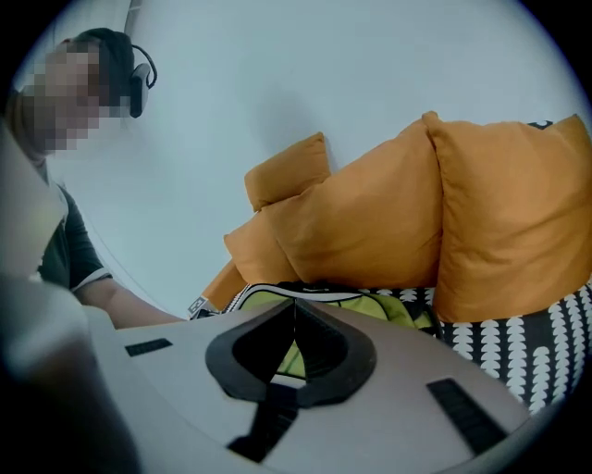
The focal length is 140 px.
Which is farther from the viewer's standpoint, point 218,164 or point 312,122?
point 218,164

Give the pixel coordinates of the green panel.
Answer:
(370,305)

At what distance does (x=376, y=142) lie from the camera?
29.6 centimetres

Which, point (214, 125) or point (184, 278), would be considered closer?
point (214, 125)

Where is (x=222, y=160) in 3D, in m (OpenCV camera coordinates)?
(-0.345, -0.335, 0.553)

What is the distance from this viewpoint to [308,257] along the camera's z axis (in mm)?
341

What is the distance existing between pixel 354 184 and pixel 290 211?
0.563 ft

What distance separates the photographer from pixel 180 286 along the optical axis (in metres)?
1.066

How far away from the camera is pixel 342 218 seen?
27.2 cm

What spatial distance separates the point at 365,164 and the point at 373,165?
0.57 inches

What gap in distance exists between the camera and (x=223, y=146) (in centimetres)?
51.9

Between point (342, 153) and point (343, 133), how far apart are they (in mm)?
55

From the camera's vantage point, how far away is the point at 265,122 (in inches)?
15.45

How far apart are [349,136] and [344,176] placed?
16.4 centimetres

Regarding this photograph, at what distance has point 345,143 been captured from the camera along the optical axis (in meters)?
0.327

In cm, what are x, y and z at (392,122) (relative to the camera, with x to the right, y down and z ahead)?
(23.5, -27.6, 25.2)

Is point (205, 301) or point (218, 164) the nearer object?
point (205, 301)

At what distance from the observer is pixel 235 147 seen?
1.621 feet
